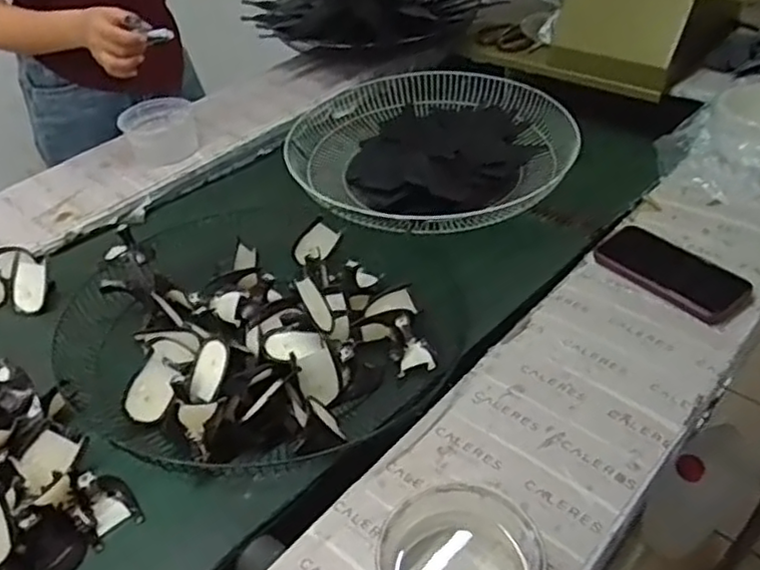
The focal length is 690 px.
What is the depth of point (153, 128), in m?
1.090
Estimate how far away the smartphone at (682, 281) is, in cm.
78.2
